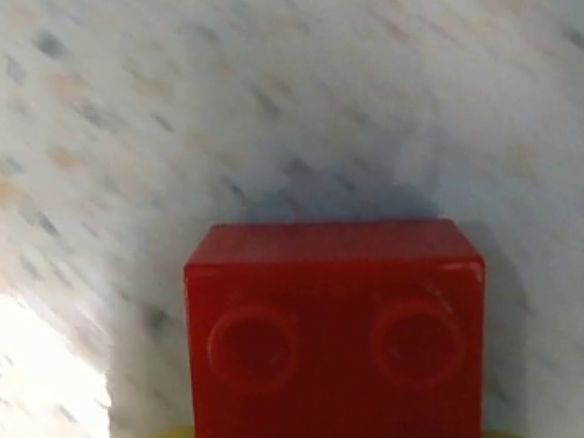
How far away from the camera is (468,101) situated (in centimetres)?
8.8

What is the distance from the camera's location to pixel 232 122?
89mm

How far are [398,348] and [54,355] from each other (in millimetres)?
50

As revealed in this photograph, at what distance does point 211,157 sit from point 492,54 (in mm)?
39

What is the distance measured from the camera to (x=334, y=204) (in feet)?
0.299

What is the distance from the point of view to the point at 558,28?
8.5 centimetres

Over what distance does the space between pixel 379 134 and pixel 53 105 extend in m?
0.042

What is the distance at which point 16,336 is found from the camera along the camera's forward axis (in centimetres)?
9.6

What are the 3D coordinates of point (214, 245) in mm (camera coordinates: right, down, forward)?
(-9, 3, 81)

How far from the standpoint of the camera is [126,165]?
0.090m

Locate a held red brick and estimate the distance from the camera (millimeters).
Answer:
(334,381), 74 millimeters

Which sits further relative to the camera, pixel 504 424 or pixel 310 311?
pixel 504 424

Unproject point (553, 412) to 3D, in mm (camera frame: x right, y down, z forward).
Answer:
(38, 28, 97)

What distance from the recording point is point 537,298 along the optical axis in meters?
0.093

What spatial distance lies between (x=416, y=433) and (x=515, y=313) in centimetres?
2.8

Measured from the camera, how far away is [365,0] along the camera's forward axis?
0.085 m
